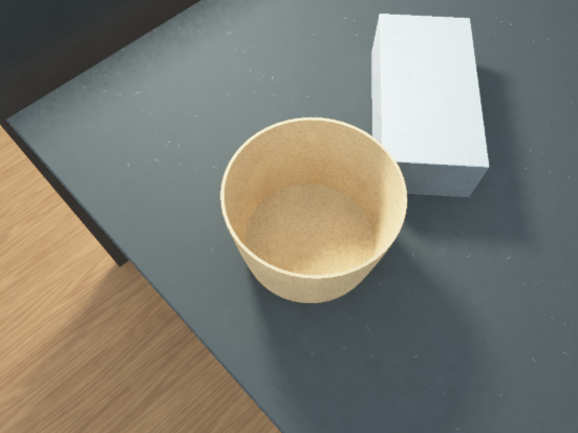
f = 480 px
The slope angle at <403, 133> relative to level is 0°.
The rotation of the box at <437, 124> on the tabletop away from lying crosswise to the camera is 86°.
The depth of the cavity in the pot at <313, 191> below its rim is 12 cm.
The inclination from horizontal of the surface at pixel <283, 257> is 0°.
